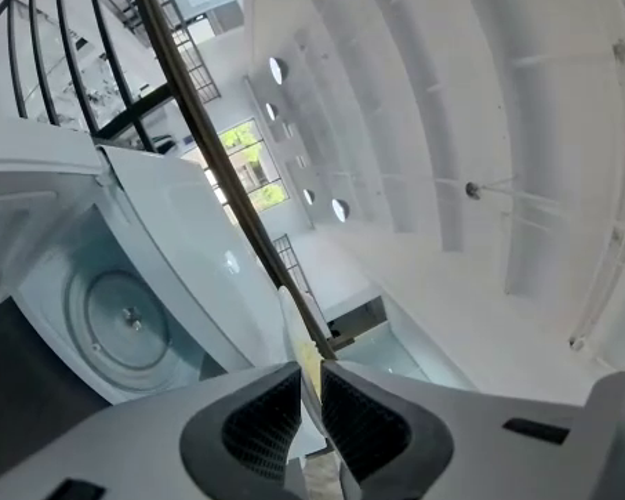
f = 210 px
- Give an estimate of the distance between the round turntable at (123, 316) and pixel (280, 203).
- 6.80 m
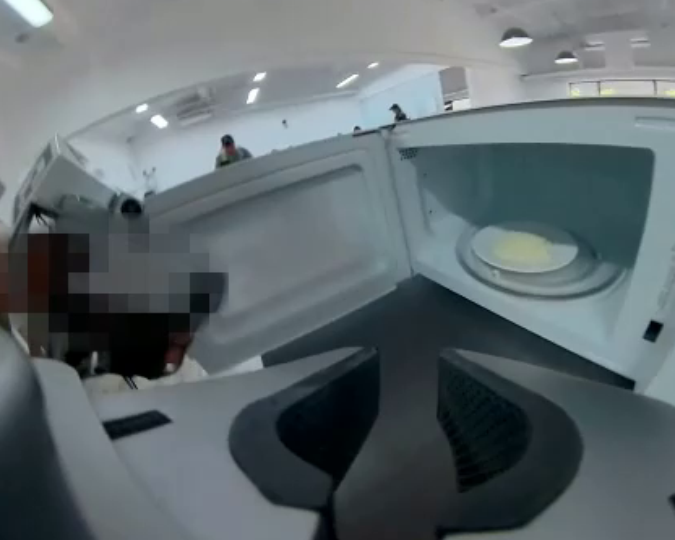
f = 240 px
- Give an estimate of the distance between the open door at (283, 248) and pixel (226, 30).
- 3.96 m
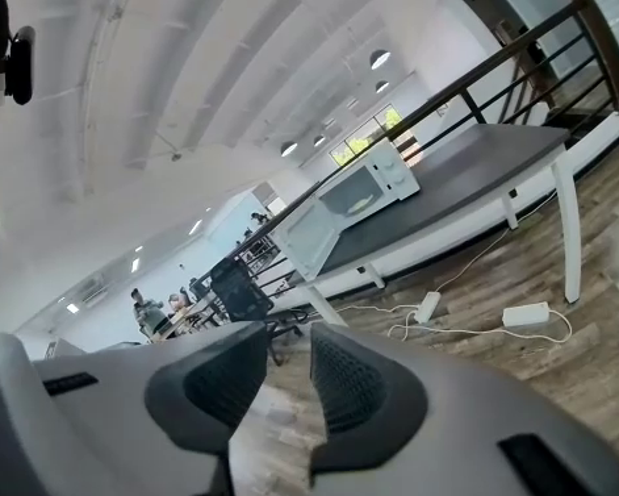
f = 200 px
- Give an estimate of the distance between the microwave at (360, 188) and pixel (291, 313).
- 1.87 m
